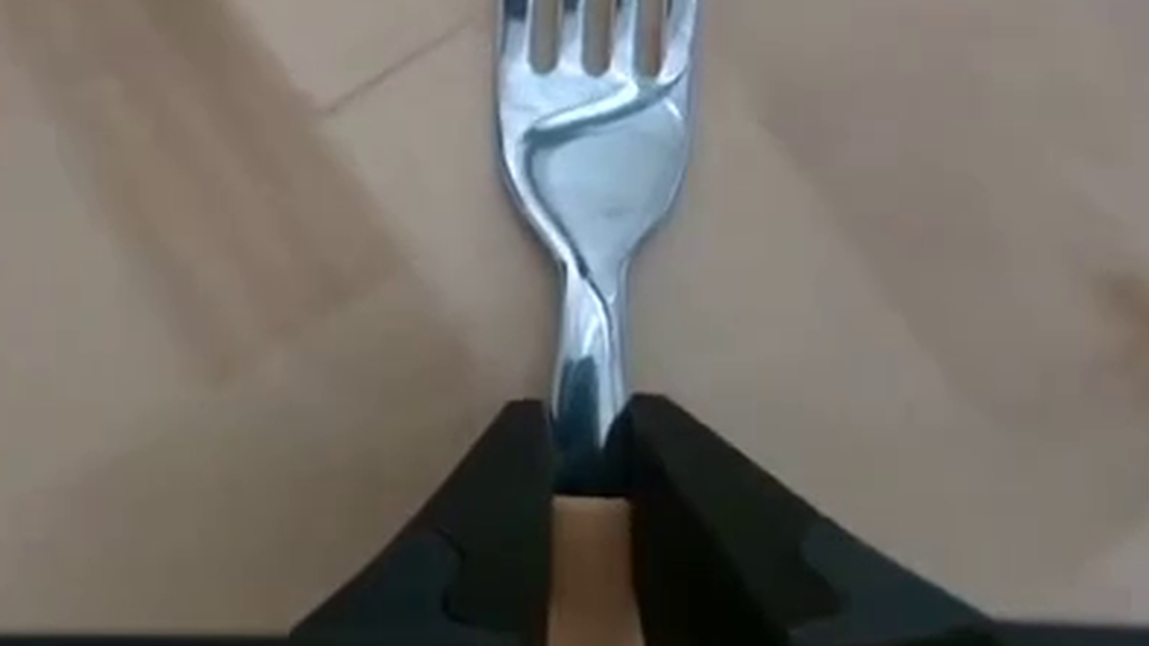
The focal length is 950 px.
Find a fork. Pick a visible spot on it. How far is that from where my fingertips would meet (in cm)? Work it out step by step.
Where the fingertips would meet: at (572, 435), depth ≈ 10.9 cm
Fork: at (597, 124), depth ≈ 11.1 cm
Ahead = object depth - fingertip depth = 11.1 - 10.9 = 0.2 cm
Right of the fingertips ≈ 0.3 cm
Down from the fingertips ≈ -3.6 cm
Distance = √(ahead² + right² + down²) = √(0.2² + 0.3² + (-3.6)²) = 3.6 cm
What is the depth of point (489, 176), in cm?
11.2
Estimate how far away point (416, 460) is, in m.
0.11
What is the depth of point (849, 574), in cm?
6.5
